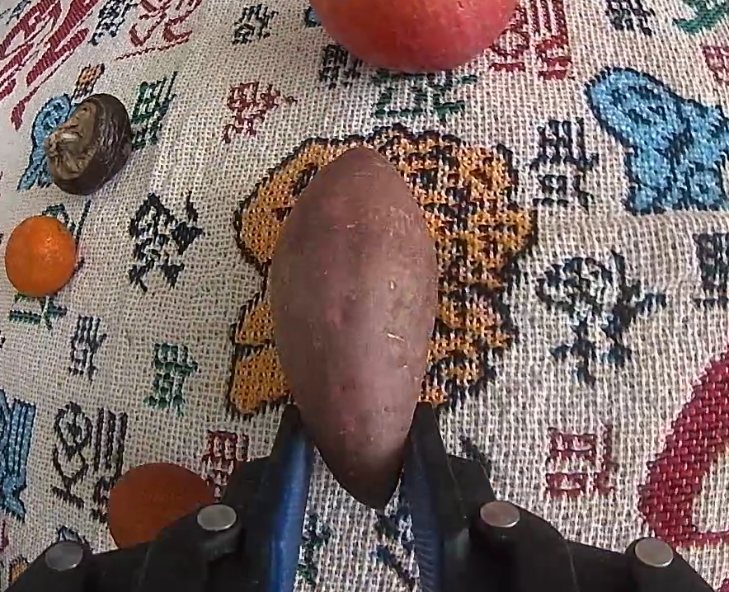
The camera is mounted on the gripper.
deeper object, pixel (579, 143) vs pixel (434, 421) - pixel (579, 143)
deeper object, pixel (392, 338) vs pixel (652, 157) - pixel (652, 157)
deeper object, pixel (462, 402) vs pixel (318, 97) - pixel (318, 97)
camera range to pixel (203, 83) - 181 millimetres
